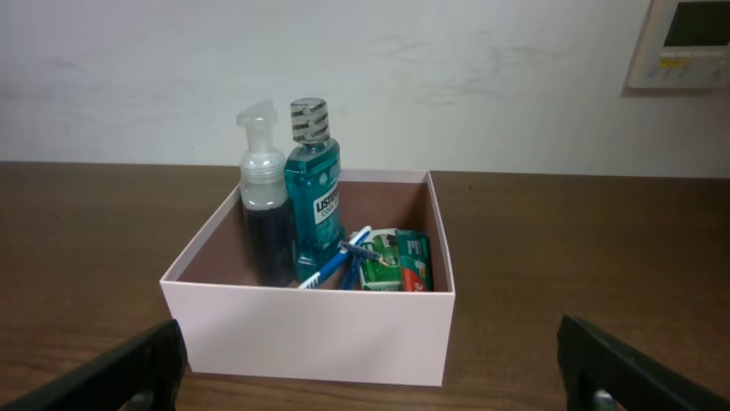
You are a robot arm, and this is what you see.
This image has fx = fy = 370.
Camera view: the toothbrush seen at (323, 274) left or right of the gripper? Left.
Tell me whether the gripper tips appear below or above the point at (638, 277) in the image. Below.
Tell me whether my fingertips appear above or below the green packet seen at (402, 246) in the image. Below.
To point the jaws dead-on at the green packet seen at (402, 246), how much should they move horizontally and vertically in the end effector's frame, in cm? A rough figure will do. 4 cm to the right, 11 cm down.
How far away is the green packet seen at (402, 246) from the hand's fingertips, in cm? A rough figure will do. approx 27 cm
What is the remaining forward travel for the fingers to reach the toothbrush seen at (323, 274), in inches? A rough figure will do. About 9 in.
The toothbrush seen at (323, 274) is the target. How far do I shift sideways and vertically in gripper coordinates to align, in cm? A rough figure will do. 4 cm to the left, 14 cm down.
